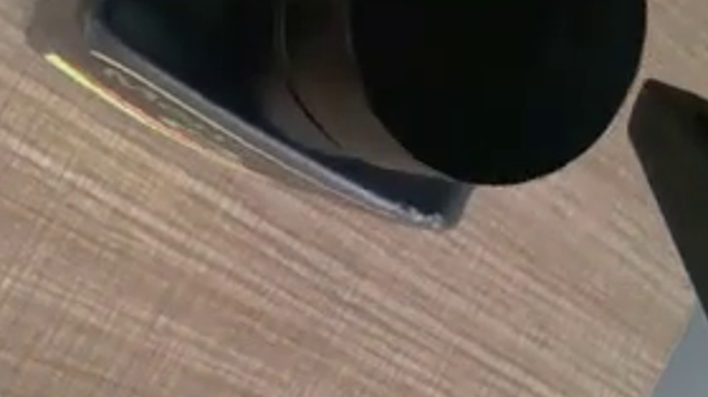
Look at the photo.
**Question:** distance from camera to the spot at pixel (423, 304) in centimeters?
**Answer:** approx. 23.5 cm

**Question:** what is distance of the spot at pixel (276, 276) to the camera
Report lengths in centimeters.
**Answer:** approx. 21.6 cm

**Question:** From the camera's viewpoint, is the spot at pixel (436, 125) closer in than the spot at pixel (21, 284)? Yes or no?
**Answer:** yes

